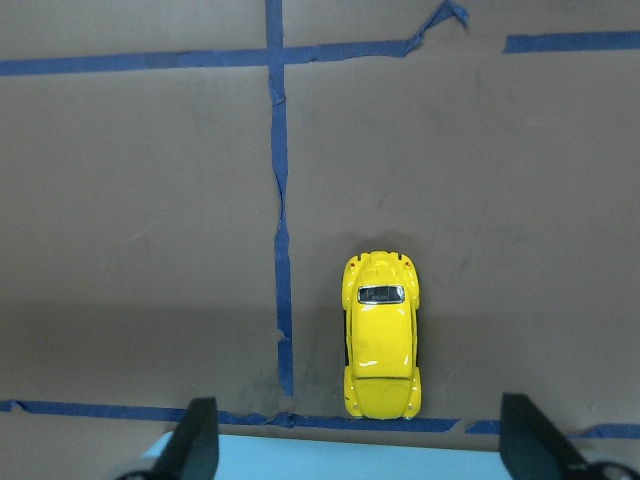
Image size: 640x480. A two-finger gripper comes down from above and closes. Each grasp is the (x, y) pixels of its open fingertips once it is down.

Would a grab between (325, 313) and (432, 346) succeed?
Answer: Yes

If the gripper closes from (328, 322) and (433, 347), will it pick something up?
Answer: Yes

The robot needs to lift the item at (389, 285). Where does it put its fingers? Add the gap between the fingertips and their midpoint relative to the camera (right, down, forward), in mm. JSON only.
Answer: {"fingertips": [[331, 334], [432, 334]], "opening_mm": 64, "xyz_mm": [35, 62, 293]}

